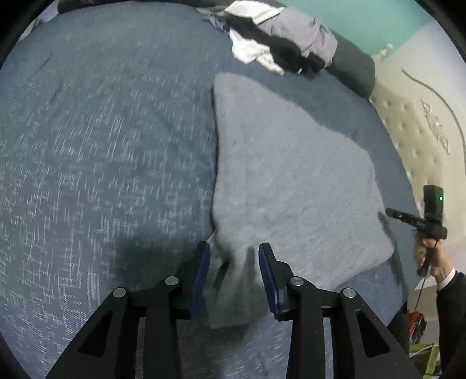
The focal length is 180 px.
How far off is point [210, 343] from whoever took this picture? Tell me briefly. Roughly 128 mm.
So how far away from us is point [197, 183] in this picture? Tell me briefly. Estimated at 174 mm.
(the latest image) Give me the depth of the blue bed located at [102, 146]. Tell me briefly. Approximately 138 mm.
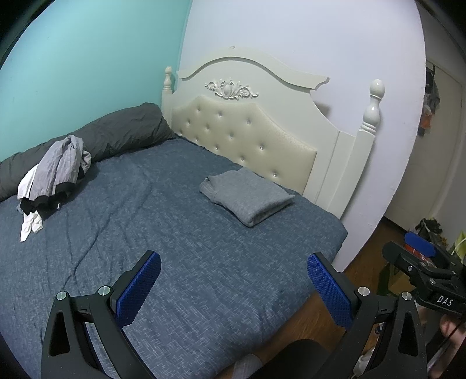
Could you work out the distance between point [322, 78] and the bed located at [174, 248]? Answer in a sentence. That's roughly 755 mm.
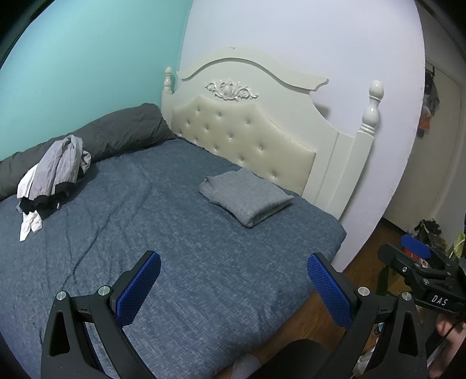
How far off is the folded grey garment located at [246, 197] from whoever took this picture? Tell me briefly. About 607 mm from the camera.
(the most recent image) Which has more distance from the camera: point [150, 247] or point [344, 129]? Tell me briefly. Looks like point [344, 129].
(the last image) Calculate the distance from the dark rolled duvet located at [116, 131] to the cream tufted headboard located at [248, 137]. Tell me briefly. 778 mm
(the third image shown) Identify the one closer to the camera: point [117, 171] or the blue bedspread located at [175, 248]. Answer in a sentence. The nearer one is the blue bedspread located at [175, 248].
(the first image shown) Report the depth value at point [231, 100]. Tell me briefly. 223 mm.
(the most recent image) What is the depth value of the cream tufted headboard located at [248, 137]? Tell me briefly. Around 818 mm.
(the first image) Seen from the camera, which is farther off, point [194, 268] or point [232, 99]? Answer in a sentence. Point [232, 99], it's more distant.
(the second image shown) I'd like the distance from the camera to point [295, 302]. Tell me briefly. 378 mm from the camera.
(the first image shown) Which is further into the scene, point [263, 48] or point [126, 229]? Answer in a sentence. The farther one is point [263, 48].
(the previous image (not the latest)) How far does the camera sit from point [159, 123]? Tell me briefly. Maybe 1002 mm.
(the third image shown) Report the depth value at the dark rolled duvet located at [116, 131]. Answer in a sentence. I'd say 859 mm.
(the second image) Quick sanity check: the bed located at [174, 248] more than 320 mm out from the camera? yes
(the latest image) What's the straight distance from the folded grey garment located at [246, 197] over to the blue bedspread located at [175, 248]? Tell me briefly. 284 mm
